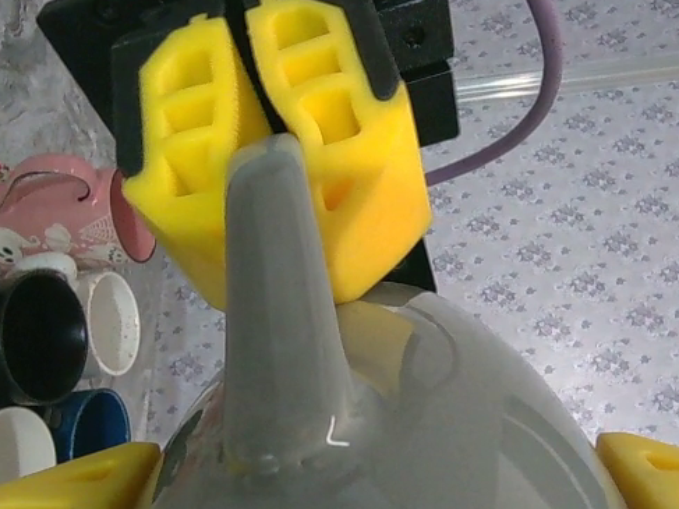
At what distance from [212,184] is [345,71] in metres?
0.03

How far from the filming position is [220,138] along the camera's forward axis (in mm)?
102

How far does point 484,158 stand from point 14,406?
0.33 meters

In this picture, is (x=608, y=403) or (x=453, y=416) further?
(x=608, y=403)

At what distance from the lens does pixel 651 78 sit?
90.3 centimetres

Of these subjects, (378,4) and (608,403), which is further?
(608,403)

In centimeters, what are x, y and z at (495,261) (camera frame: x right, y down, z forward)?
(23.2, 1.0, 79.8)

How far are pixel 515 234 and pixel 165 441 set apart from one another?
57.8 cm

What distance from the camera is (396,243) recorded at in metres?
0.11

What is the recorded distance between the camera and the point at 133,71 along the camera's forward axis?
4.46 inches

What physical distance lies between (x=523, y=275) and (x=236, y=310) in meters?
0.77

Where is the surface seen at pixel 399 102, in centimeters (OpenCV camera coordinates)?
(1.1, -2.7, 9.8)

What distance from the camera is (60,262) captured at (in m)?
0.42

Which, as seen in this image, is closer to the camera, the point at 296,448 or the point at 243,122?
the point at 296,448

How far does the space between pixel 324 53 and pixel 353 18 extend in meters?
0.01

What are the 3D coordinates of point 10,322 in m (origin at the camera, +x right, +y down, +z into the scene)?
(-0.231, 0.048, 0.392)

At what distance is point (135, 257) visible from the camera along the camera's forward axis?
48.7 centimetres

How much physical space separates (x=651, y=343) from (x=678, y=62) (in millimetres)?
505

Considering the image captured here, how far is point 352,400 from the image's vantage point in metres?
0.07

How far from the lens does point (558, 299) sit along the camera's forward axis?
2.488 feet

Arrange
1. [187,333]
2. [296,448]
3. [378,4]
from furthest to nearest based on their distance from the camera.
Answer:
[187,333] > [378,4] > [296,448]

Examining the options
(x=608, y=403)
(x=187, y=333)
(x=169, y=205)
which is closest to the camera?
(x=169, y=205)

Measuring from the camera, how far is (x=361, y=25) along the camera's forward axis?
107 mm
